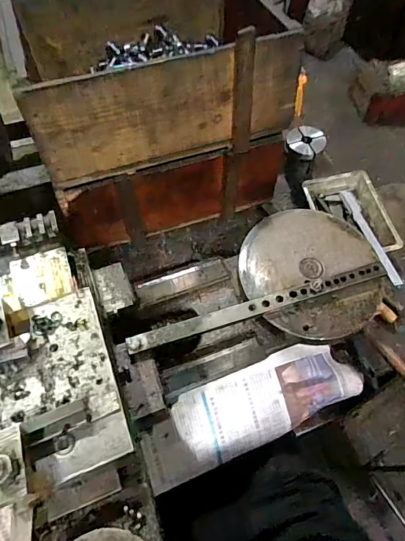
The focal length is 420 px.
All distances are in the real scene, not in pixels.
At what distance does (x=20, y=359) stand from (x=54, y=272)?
127 millimetres

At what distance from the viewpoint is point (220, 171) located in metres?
0.644

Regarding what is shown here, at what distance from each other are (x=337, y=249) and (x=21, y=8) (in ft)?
1.812

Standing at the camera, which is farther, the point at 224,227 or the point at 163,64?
the point at 224,227

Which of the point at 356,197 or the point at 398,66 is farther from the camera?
the point at 398,66

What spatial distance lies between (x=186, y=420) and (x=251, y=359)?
13.0 cm

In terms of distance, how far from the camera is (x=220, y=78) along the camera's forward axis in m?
0.503

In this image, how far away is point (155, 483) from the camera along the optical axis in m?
0.553

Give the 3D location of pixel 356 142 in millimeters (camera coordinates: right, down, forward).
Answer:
(762, -635, 1981)

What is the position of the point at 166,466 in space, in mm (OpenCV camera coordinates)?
(-45, 250, 555)

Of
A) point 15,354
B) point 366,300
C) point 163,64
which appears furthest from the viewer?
point 366,300

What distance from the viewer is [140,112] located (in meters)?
0.507

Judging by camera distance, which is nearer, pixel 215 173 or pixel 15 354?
pixel 15 354

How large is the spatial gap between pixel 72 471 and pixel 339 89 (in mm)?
2074

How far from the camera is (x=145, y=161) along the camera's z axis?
1.860 ft

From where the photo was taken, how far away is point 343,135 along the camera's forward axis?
2.034 m

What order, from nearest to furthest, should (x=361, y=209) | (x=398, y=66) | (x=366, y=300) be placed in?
(x=366, y=300)
(x=361, y=209)
(x=398, y=66)

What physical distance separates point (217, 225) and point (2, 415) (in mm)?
458

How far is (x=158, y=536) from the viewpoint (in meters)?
0.408

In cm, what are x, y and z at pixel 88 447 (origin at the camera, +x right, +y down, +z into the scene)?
(-10.1, 15.7, 39.2)

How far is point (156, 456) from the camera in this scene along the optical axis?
55.5 centimetres

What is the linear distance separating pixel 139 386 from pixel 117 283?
0.437ft

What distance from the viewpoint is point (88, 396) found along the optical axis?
0.413 metres
